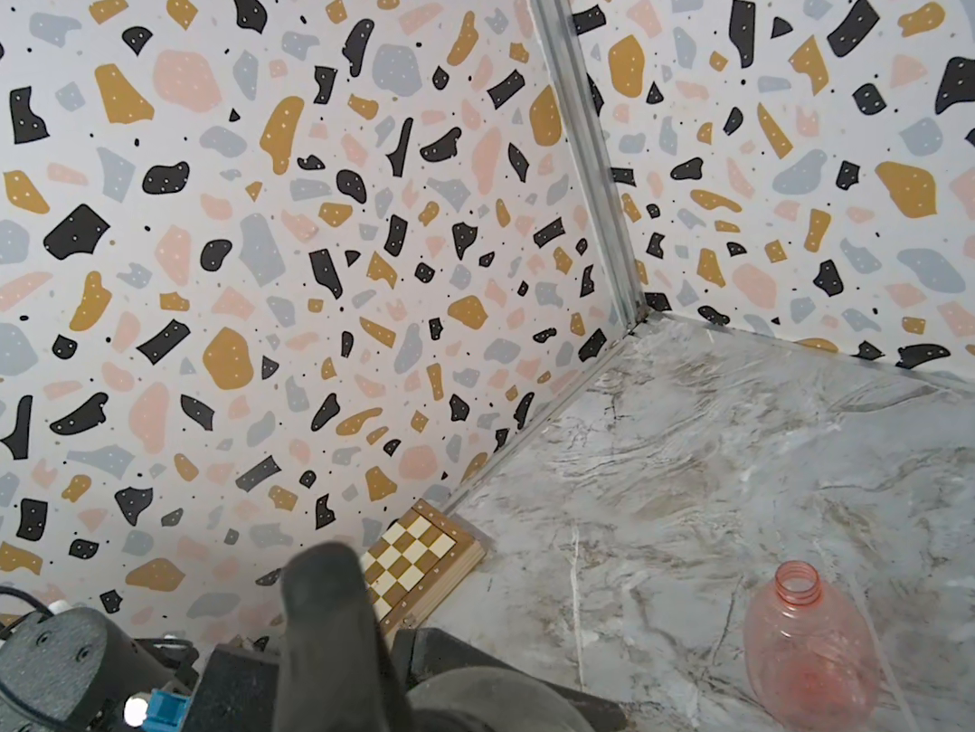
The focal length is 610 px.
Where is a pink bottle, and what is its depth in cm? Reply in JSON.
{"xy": [809, 636], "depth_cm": 41.0}
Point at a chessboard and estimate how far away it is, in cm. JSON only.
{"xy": [422, 556], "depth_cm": 72.4}
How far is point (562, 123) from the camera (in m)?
0.81
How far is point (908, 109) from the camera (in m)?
0.53
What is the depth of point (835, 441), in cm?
62.3
